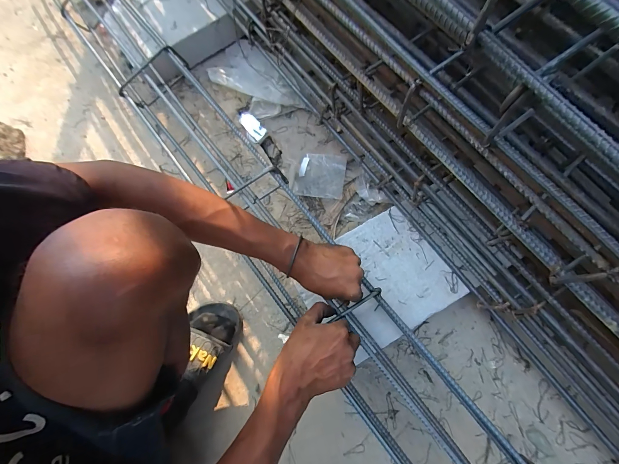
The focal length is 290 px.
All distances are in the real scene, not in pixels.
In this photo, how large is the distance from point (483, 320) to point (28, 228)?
65.4cm

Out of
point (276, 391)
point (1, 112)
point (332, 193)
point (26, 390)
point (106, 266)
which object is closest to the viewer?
point (106, 266)

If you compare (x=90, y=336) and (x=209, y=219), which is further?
(x=209, y=219)

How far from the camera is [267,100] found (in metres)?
0.678

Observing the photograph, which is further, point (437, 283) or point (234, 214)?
point (437, 283)

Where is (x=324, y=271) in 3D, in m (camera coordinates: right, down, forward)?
(0.020, 0.052, 0.373)

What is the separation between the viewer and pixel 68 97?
0.702 metres

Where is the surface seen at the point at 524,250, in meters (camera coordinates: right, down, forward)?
(0.380, 0.032, 0.506)

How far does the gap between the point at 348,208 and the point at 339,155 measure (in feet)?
0.428

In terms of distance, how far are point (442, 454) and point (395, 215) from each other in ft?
1.349

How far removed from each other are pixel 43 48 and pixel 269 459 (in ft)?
3.462

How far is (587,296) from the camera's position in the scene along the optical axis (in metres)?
0.281

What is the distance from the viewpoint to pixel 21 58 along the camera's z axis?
734mm

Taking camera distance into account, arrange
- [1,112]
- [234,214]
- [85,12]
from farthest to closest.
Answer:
[85,12] > [1,112] > [234,214]

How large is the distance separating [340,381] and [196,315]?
31.1 centimetres

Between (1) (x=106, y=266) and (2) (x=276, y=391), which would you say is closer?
(1) (x=106, y=266)

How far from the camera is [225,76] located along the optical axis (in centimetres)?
68.9

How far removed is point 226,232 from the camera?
0.339 m

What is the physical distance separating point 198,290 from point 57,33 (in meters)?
0.806

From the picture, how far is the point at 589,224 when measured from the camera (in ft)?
0.735

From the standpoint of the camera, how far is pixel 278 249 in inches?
14.14

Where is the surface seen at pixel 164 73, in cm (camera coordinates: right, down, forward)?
(-33.2, -36.4, 65.8)

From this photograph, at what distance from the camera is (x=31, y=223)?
0.213m
